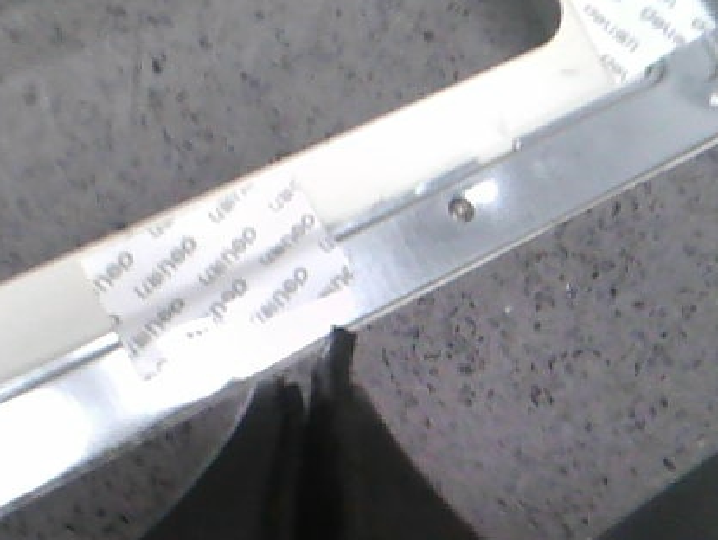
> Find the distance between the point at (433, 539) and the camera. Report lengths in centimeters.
8.0 cm.
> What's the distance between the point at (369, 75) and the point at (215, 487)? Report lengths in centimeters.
16.8 cm.
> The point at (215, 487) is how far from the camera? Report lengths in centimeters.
9.0 cm.
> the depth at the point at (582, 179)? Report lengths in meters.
0.203 m.
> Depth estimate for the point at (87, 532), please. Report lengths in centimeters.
19.2 cm.
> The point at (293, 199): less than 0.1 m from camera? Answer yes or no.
No.
